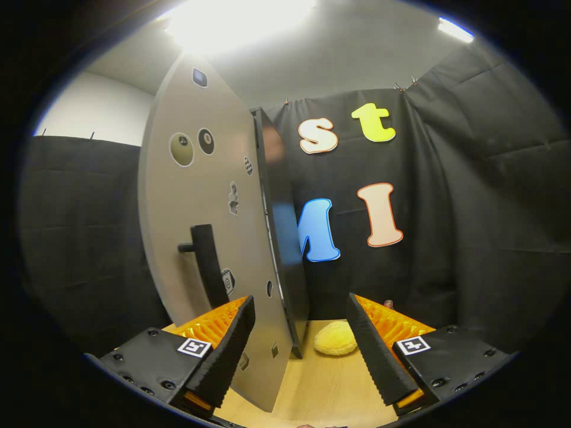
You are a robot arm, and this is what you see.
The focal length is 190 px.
Measure how much further back the point at <419, 124> is relative to the point at <213, 339>. Give it in centimeters.
63.5 cm
The point at <213, 339> and the point at <395, 181>: distance, in centimeters?
92.1 cm
What's the distance to the point at <399, 192> from the camera position, in centimeters?
77.1 cm
What distance separates the point at <345, 188> from the camera, in centimeters?
85.2 cm
What's the distance to the point at <298, 208> from the camera position, in centimeters?
90.6 cm
What distance separates the point at <360, 200> from the camera, in centimeters?
82.7 cm
At what distance from the camera does the point at <395, 181> appear, in centimeters?
78.1 cm
Using depth, how far is the point at <298, 208> from the point at <345, 188>, in centimeters?
24.3 cm
